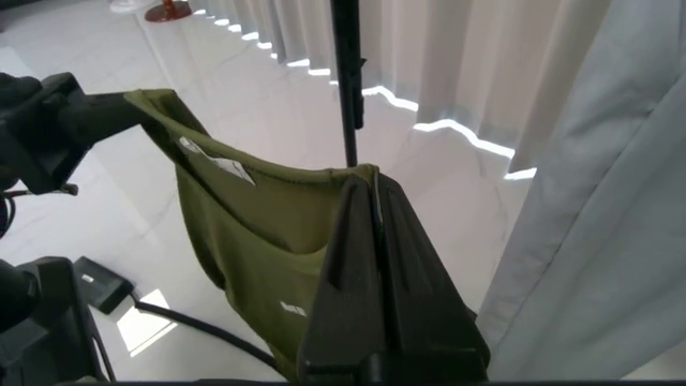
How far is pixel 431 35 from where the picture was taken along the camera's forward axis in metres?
1.167

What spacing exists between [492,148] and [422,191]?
33.4 cm

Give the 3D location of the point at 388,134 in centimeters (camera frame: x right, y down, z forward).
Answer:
(19.9, -23.6, 139.8)

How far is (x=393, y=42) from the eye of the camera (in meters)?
1.366

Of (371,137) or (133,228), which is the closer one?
(133,228)

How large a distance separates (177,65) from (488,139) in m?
1.797

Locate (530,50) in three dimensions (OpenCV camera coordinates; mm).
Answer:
(561, -418, 1011)

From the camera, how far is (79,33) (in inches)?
104.39

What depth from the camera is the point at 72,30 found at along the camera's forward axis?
270.5 cm

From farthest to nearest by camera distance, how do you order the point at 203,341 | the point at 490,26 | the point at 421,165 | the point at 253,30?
the point at 253,30
the point at 421,165
the point at 490,26
the point at 203,341

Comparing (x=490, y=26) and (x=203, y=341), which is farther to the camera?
(x=490, y=26)

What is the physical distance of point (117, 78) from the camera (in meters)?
2.022

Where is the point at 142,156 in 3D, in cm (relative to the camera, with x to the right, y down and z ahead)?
(-83.1, -15.7, 146.4)

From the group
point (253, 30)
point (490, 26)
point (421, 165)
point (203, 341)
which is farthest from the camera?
point (253, 30)

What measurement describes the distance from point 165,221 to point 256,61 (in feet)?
3.860

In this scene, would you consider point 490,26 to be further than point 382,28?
No

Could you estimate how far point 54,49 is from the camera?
8.091 feet

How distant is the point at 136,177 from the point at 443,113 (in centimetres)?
123.7

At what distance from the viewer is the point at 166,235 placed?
1147mm

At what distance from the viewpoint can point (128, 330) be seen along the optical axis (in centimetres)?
92.3

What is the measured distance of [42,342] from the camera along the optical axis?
393mm

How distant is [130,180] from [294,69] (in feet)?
3.261

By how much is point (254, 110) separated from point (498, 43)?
105.4 centimetres
